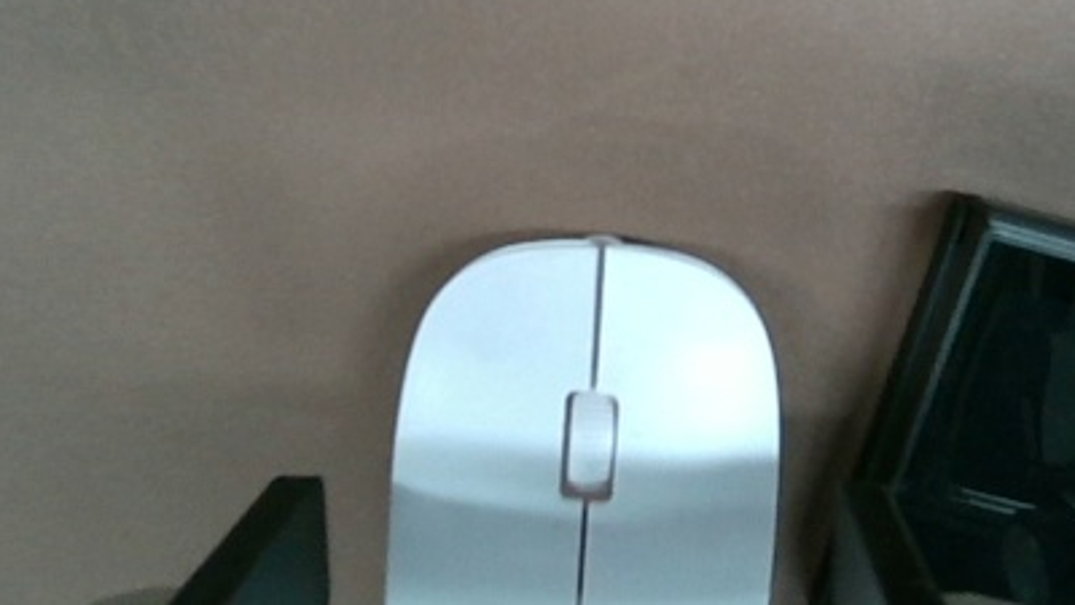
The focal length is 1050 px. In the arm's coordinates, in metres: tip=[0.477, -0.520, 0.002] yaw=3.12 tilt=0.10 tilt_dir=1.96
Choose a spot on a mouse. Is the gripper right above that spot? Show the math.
Mouse: at (587, 442)
Going straight down, the gripper lands at: (580, 564)
Gap right in the picture ≈ 0.002 m
Gap up in the picture ≈ 0.027 m
Picture right, in the arm's axes = (cos(yaw), sin(yaw)) = (cos(3.12), sin(3.12)) = (-1.000, 0.022)
Picture up, in the arm's axes = (-sin(yaw), cos(yaw)) = (-0.022, -1.000)
Move = gap right × picture right + gap up × picture up = 0.002 × (-1.000, 0.022) + 0.027 × (-0.022, -1.000) = (-0.003, -0.027) m
Target = tip + move = (0.477, -0.520) + (-0.003, -0.027) = (0.474, -0.547) m
Length of the move = √((-0.003)² + (-0.027)²) = 0.027 m
Lined up (within 0.02 m)? 0.027 ≥ 0.02, so no
